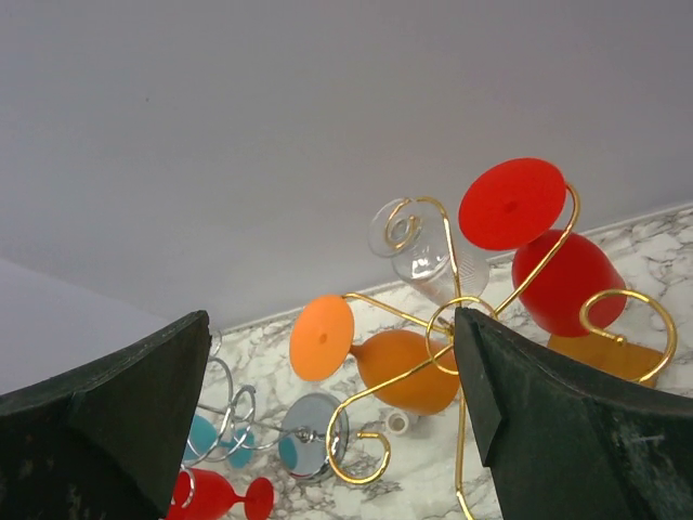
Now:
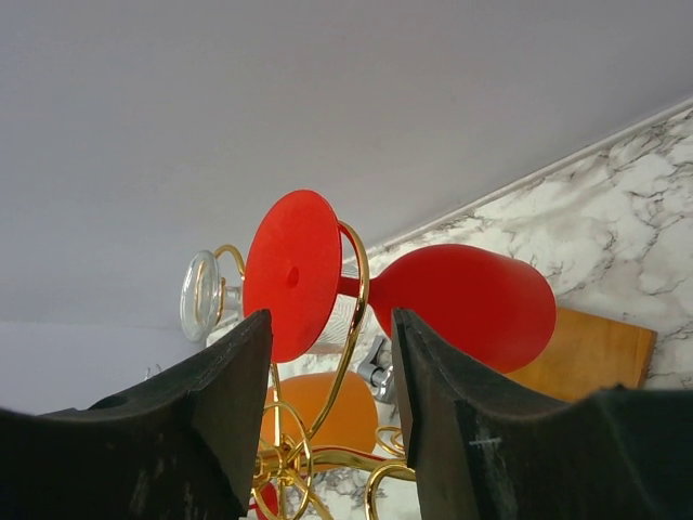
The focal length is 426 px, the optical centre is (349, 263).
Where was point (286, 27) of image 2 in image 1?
[464, 78]
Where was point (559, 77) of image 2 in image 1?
[615, 162]
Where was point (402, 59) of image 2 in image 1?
[524, 121]
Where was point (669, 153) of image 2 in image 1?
[678, 234]
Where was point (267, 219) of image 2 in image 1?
[485, 176]
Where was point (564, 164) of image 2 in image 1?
[596, 232]
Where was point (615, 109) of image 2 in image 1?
[643, 198]
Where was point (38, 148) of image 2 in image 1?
[229, 115]
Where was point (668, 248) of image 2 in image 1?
[674, 299]
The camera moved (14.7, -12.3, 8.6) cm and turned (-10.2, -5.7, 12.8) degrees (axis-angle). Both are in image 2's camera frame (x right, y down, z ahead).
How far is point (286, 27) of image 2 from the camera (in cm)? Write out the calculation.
Same point in image 1: (464, 78)
Lens distortion: small
Without the rotation = (464, 78) rotated by (10.2, 5.7, -12.8) degrees = (466, -58)
Shift in x = 466 − 286 = 180 px
Pixels from centre = 466 − 349 = 117 px
Depth = (focal length × move right − pixels from centre × move ahead) ÷ shift = (426 × 14.7 − 117 × 8.6) ÷ 180 = (6262.2 − 1006.2) ÷ 180 = 5256 ÷ 180 = 29.2 cm
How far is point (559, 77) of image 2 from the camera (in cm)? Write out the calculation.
Same point in image 1: (615, 162)
Lens distortion: small
Without the rotation = (615, 162) rotated by (10.2, 5.7, -12.8) degrees = (659, -5)
Shift in x = 659 − 559 = 100 px
Pixels from centre = 659 − 349 = 310 px
Depth = (focal length × move right − pixels from centre × move ahead) ÷ shift = (426 × 14.7 − 310 × 8.6) ÷ 100 = (6262.2 − 2666) ÷ 100 = 3596.2 ÷ 100 = 36.0 cm
